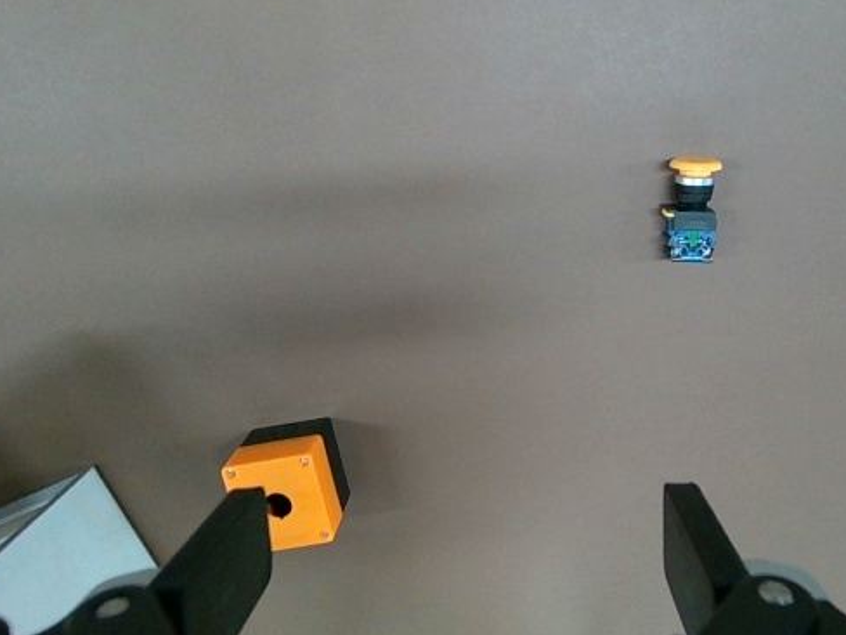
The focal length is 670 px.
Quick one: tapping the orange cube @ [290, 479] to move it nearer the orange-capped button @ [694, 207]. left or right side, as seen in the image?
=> left
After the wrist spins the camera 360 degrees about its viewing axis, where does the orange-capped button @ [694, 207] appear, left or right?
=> right
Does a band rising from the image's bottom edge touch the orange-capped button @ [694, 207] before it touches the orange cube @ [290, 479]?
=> no
